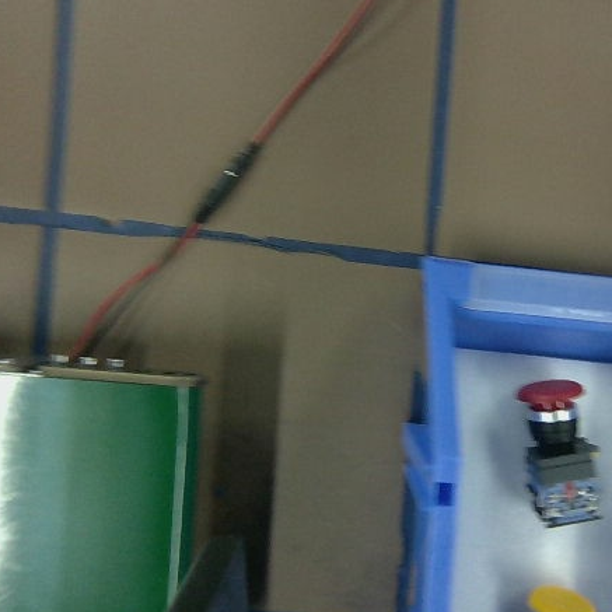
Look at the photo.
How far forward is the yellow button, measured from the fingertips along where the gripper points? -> 206 mm
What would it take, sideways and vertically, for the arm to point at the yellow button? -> right 87 mm; down 137 mm
